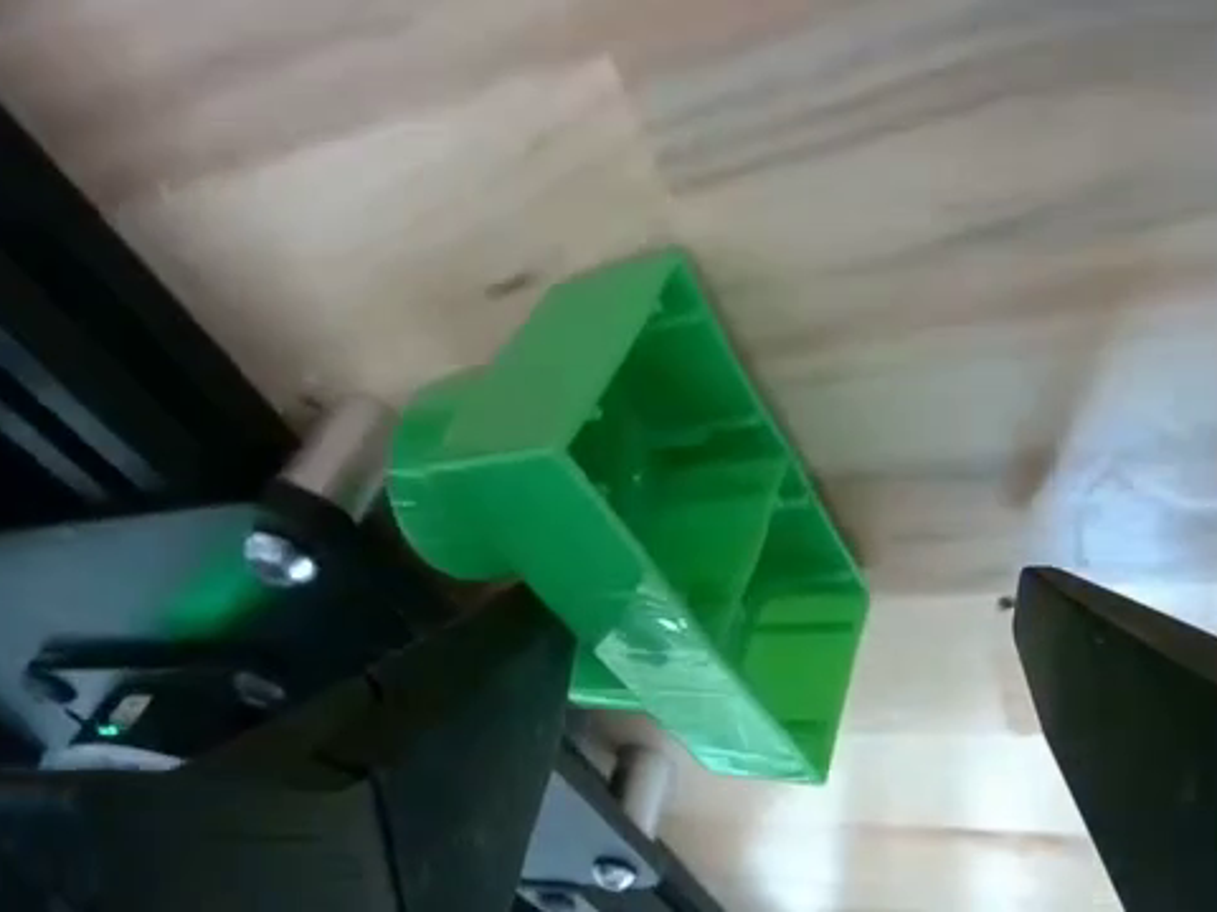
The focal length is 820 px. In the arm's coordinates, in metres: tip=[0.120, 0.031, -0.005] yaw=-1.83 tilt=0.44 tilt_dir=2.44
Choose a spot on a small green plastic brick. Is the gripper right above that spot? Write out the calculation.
Small green plastic brick: at (680, 472)
Going straight down, the gripper lands at: (815, 565)
Error right in the picture ≈ -0.018 m
Error up in the picture ≈ 0.016 m
Picture right, in the arm's axes = (cos(yaw), sin(yaw)) = (cos(-1.83), sin(-1.83)) = (-0.256, -0.967)
Picture up, in the arm's axes = (-sin(yaw), cos(yaw)) = (0.967, -0.256)
Move = error right × picture right + error up × picture up = -0.018 × (-0.256, -0.967) + 0.016 × (0.967, -0.256) = (0.020, 0.013) m
Target = tip + move = (0.120, 0.031) + (0.020, 0.013) = (0.140, 0.044) m
Length of the move = √(0.020² + 0.013²) = 0.024 m
Lined up (within 0.02 m)? 0.024 ≥ 0.02, so no
